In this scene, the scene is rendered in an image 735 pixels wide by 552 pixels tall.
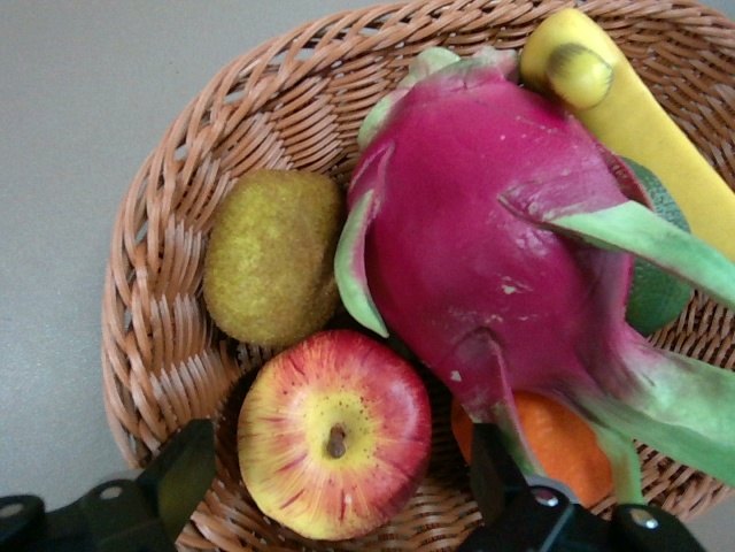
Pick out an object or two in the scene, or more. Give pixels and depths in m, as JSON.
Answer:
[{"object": "apple", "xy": [334, 434], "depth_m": 0.148}]

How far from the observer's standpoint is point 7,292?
18.7 cm

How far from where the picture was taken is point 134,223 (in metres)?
0.14

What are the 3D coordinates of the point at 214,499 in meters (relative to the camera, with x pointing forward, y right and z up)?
(0.152, -0.054, -0.075)

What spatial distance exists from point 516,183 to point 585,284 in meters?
0.04

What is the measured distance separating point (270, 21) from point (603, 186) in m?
0.18

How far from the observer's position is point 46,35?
0.19 m

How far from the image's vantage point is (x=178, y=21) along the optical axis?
8.08 inches

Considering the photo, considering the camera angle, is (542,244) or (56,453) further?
(56,453)

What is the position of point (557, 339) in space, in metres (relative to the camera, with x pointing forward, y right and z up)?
(0.136, 0.057, -0.018)

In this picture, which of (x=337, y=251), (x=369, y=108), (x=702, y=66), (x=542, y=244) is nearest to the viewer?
(x=542, y=244)

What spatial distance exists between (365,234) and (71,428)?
15.9 cm

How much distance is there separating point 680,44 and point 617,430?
18.6cm

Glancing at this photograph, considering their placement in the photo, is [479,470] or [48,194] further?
[48,194]

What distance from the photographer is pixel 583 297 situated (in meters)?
0.13

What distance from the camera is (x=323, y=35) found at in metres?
0.16

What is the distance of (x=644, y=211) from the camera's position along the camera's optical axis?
0.12m

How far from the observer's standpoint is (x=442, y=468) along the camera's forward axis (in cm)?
22.0
